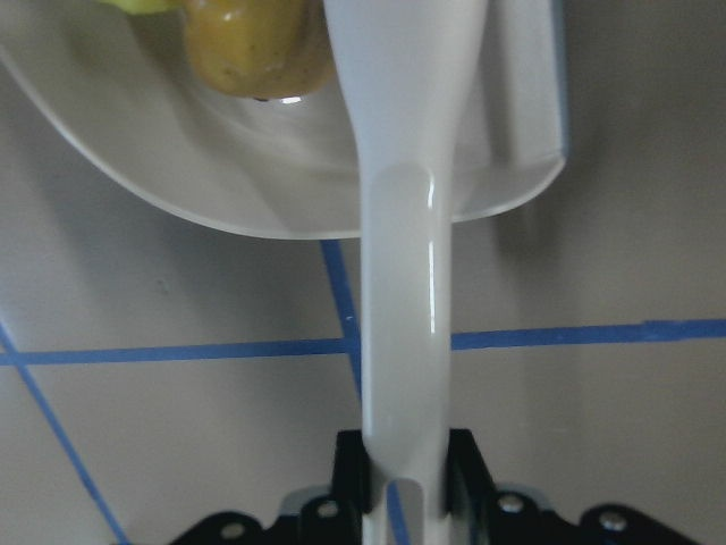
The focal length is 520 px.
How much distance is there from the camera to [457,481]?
5.15 inches

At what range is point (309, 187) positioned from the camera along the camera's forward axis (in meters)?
0.236

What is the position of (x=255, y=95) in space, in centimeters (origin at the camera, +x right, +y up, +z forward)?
(-4.1, 6.3, 19.0)

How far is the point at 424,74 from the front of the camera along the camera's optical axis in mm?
125

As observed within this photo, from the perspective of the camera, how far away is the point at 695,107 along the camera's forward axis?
19.2 cm

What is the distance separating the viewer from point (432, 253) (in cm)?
13.2

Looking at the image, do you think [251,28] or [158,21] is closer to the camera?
[251,28]

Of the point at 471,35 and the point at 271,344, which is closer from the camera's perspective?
the point at 471,35

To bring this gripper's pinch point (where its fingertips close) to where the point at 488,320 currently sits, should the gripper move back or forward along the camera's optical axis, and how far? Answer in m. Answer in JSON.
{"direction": "forward", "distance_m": 0.094}

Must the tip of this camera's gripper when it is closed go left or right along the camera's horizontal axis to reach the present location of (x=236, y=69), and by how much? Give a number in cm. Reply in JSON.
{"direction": "left", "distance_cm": 5.6}

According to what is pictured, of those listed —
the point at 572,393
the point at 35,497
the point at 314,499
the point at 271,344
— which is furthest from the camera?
the point at 35,497

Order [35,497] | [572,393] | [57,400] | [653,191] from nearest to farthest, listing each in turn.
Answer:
[653,191] → [572,393] → [57,400] → [35,497]

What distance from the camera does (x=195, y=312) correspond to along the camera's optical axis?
0.293 metres

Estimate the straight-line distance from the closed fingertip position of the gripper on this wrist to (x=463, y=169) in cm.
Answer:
12.2

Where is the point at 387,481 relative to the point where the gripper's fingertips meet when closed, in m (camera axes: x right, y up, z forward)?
(-0.006, 0.004, -0.023)

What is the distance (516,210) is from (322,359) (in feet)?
0.434

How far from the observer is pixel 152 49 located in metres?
0.224

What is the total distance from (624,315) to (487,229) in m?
0.074

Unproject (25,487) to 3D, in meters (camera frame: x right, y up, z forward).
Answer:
(-0.282, -0.179, 0.427)

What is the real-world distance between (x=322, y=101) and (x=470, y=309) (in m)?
0.118

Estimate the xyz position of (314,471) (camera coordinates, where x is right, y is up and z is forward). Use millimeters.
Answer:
(-35, -129, 332)

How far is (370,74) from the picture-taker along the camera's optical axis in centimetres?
12.7

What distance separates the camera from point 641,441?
0.878ft

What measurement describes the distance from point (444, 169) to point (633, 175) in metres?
0.116

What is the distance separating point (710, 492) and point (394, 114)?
0.897 ft

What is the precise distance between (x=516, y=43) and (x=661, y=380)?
17.0 centimetres

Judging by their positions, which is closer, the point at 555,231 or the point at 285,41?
the point at 285,41
